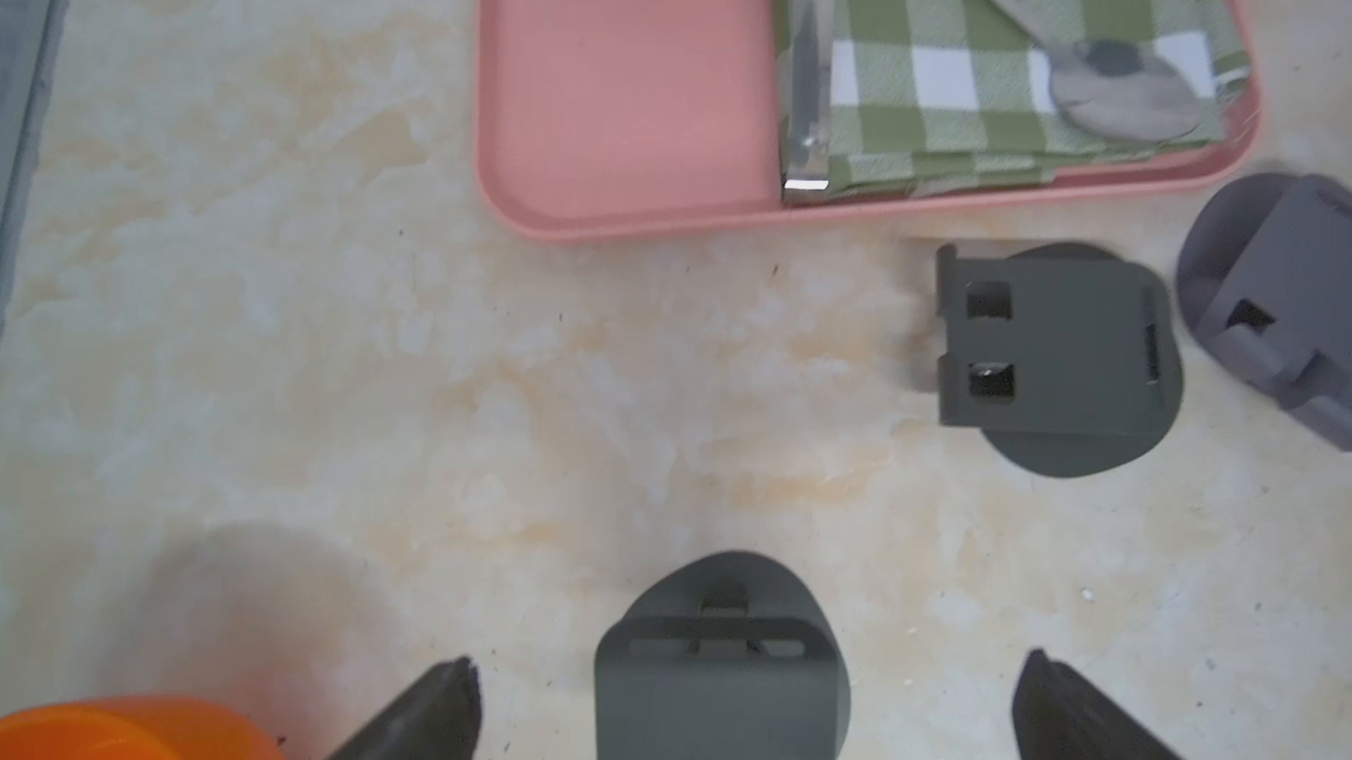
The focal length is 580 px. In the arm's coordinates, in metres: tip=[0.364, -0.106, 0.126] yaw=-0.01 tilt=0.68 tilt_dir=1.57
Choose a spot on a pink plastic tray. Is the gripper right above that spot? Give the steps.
Pink plastic tray: pixel (623, 100)
Going straight down, the gripper lands at: (736, 577)
Gap right in the image ≈ -0.046 m
Gap up in the image ≈ 0.175 m
Image right, in the arm's axes = (cos(yaw), sin(yaw)) = (cos(-0.01), sin(-0.01)) = (1.000, -0.010)
Image up, in the arm's axes = (-sin(yaw), cos(yaw)) = (0.010, 1.000)
Move = gap right · image right + gap up · image up = -0.046 · (1.000, -0.010) + 0.175 · (0.010, 1.000) = (-0.044, 0.175) m
New position = tip + move = (0.364, -0.106) + (-0.044, 0.175) = (0.320, 0.069) m
Distance to move = √((-0.044)² + 0.175²) = 0.180 m
Lined up (within 0.02 m)? 0.180 ≥ 0.02, so no
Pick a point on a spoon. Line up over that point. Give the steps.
Spoon: pixel (1120, 93)
Going straight down, the gripper lands at: (736, 577)
Gap right in the image ≈ 0.143 m
Gap up in the image ≈ 0.162 m
Image right, in the arm's axes = (cos(yaw), sin(yaw)) = (cos(-0.01), sin(-0.01)) = (1.000, -0.010)
Image up, in the arm's axes = (-sin(yaw), cos(yaw)) = (0.010, 1.000)
Move = gap right · image right + gap up · image up = 0.143 · (1.000, -0.010) + 0.162 · (0.010, 1.000) = (0.145, 0.161) m
New position = tip + move = (0.364, -0.106) + (0.145, 0.161) = (0.509, 0.055) m
Distance to move = √(0.145² + 0.161²) = 0.217 m
Already lined up (within 0.02 m)? 0.217 ≥ 0.02, so no
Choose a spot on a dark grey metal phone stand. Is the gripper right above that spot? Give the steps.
Dark grey metal phone stand: pixel (1304, 278)
Going straight down, the gripper lands at: (736, 577)
Gap right in the image ≈ 0.199 m
Gap up in the image ≈ 0.096 m
Image right, in the arm's axes = (cos(yaw), sin(yaw)) = (cos(-0.01), sin(-0.01)) = (1.000, -0.010)
Image up, in the arm's axes = (-sin(yaw), cos(yaw)) = (0.010, 1.000)
Move = gap right · image right + gap up · image up = 0.199 · (1.000, -0.010) + 0.096 · (0.010, 1.000) = (0.200, 0.094) m
New position = tip + move = (0.364, -0.106) + (0.200, 0.094) = (0.564, -0.012) m
Distance to move = √(0.200² + 0.094²) = 0.221 m
Lined up (within 0.02 m)? 0.221 ≥ 0.02, so no
